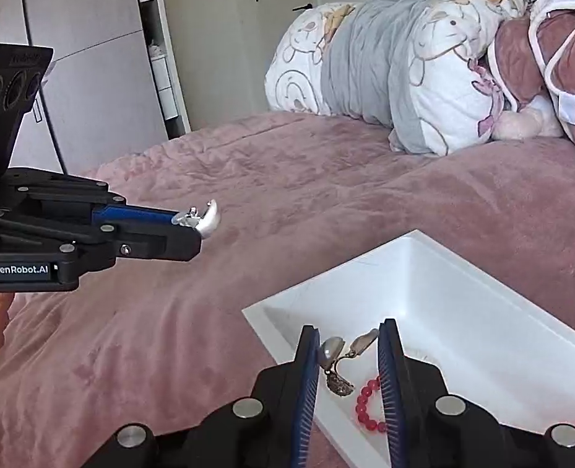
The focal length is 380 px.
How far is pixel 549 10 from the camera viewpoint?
55.3 cm

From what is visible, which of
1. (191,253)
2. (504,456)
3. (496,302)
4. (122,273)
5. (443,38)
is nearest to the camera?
(504,456)

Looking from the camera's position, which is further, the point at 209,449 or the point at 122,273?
the point at 122,273

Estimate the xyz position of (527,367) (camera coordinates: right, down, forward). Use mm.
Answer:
(189, 109, 248)

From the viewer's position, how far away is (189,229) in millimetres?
189

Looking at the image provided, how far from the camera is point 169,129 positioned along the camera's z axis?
2.387m

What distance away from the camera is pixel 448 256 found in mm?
312

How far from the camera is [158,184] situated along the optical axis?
0.949 meters

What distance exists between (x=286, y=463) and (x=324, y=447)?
10.18 inches

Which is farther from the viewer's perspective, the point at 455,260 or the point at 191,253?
the point at 455,260

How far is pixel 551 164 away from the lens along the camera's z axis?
567mm

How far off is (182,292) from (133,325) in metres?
0.075

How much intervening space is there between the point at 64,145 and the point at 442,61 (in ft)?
7.038

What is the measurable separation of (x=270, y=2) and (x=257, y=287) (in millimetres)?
2759

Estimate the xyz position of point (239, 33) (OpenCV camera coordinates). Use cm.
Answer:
(-44.9, -163.3, 281.2)

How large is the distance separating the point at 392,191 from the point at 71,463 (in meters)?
0.550

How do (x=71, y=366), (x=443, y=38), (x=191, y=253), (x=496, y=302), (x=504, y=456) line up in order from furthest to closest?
(x=443, y=38), (x=71, y=366), (x=496, y=302), (x=191, y=253), (x=504, y=456)

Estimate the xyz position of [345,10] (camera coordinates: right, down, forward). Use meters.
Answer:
(0.179, -0.794, 1.179)

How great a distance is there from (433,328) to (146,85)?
2304 mm

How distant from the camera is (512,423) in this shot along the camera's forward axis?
0.255 m

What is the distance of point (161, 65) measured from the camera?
2160 mm

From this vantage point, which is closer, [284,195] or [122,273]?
[122,273]

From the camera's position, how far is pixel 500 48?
0.690 metres
